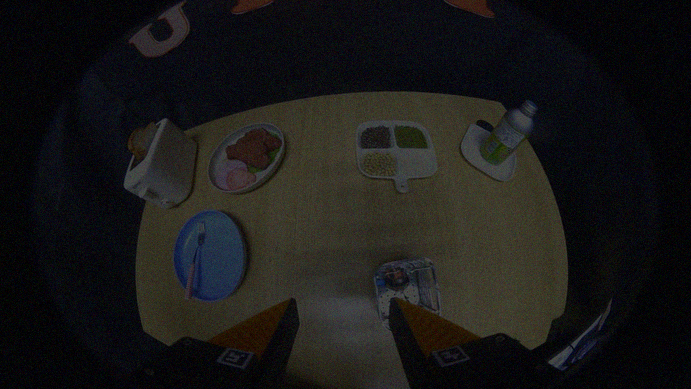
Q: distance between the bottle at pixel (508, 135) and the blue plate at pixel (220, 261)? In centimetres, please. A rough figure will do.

62 cm or so.

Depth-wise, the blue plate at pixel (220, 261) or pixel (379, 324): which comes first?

Should be pixel (379, 324).

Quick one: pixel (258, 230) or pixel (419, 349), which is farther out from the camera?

Farther: pixel (258, 230)

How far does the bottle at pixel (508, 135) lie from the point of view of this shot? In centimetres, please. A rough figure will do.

Somewhere near 30 cm.

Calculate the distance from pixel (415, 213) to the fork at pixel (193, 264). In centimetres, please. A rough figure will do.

That's roughly 45 cm.

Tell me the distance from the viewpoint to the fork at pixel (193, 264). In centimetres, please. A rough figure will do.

Close to 34 cm.

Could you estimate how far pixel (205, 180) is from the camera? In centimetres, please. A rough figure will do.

Approximately 47 cm.

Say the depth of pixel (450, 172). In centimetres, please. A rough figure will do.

Roughly 38 cm from the viewpoint.

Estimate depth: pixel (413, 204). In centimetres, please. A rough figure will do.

About 37 cm.

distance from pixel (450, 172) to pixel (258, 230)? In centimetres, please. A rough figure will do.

That's roughly 40 cm.

